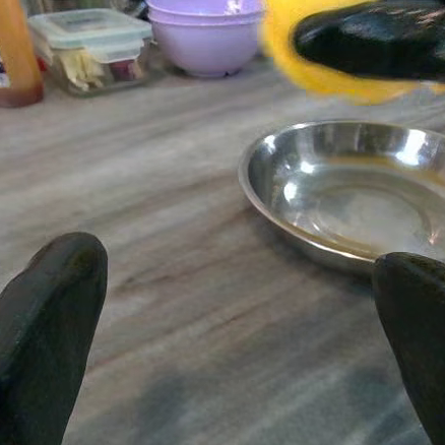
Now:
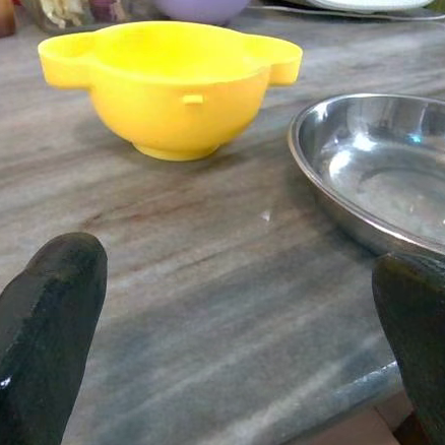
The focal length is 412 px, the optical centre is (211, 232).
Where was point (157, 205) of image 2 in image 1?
[186, 265]
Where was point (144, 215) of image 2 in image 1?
[174, 276]
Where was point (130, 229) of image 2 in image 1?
[162, 291]
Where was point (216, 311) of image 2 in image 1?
[249, 372]
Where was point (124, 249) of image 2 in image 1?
[157, 312]
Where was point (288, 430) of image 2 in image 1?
out of view
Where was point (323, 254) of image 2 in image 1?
[350, 305]
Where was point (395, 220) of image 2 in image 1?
hidden
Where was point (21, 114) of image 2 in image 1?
[54, 180]
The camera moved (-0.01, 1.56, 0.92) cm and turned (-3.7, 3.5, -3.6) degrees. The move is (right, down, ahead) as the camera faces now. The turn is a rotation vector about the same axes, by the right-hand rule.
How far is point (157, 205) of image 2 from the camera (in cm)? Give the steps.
Same point in image 1: (186, 265)
Lens distortion: small
Without the rotation = (186, 265) rotated by (3.7, -3.5, 3.6) degrees = (160, 236)
Shift in y = 236 - 205 = 31 px
Pixels from centre = 236 - 232 = 4 px
Depth = (focal length × move down - pixels from centre × move ahead) / shift = (412 × 1.56 - 4 × 0.92) / 31 = (642.72 - 3.68) / 31 = 639.04 / 31 = 20.6 cm
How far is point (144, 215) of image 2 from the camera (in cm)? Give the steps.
Same point in image 1: (174, 276)
Lens distortion: small
Without the rotation = (174, 276) rotated by (3.7, -3.5, 3.6) degrees = (147, 246)
Shift in y = 246 - 215 = 31 px
Pixels from centre = 246 - 232 = 14 px
Depth = (focal length × move down - pixels from centre × move ahead) / shift = (412 × 1.56 - 14 × 0.92) / 31 = (642.72 - 12.88) / 31 = 629.84 / 31 = 20.3 cm
